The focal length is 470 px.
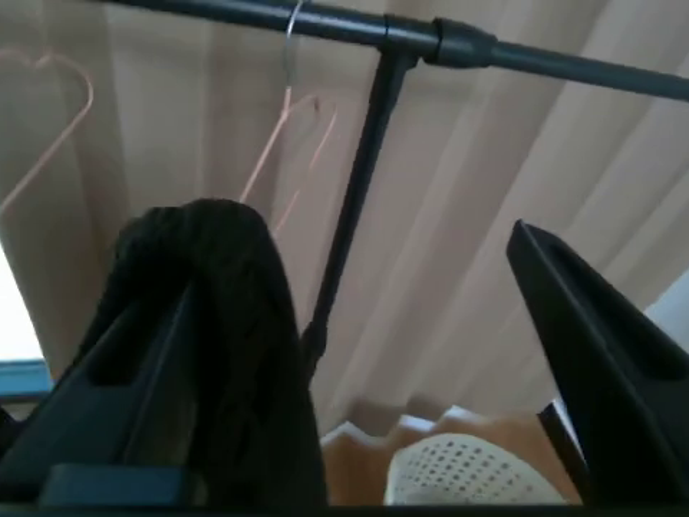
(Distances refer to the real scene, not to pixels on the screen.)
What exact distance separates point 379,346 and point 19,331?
0.897 metres

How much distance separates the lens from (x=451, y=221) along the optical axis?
0.829 m

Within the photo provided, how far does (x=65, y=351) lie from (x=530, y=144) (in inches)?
35.40

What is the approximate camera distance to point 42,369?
1.225 meters

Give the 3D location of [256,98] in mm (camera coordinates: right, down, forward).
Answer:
(-112, -205, 593)

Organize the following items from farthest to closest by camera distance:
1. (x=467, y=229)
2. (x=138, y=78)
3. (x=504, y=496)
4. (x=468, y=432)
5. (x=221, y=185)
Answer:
(x=468, y=432)
(x=504, y=496)
(x=467, y=229)
(x=221, y=185)
(x=138, y=78)

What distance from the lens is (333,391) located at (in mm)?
1196

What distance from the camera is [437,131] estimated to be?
69.7 centimetres

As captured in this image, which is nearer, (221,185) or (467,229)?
(221,185)

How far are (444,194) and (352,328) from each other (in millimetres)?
366

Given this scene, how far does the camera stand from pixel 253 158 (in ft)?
2.142

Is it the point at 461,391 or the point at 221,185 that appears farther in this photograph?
the point at 461,391

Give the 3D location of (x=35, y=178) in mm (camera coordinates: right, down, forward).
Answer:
(-406, -105, 598)

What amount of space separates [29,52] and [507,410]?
1.590 metres

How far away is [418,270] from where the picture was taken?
89.8cm

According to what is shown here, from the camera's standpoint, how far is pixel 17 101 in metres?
0.531

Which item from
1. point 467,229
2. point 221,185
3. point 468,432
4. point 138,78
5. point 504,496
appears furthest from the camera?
point 468,432

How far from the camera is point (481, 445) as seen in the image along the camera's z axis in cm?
114.3

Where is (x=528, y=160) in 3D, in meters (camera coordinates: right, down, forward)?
(0.303, -0.160, 0.761)

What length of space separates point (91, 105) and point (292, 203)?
0.299 meters

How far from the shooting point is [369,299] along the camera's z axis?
926 mm

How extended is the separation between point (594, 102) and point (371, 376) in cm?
79.5

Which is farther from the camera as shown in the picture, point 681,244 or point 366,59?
point 681,244
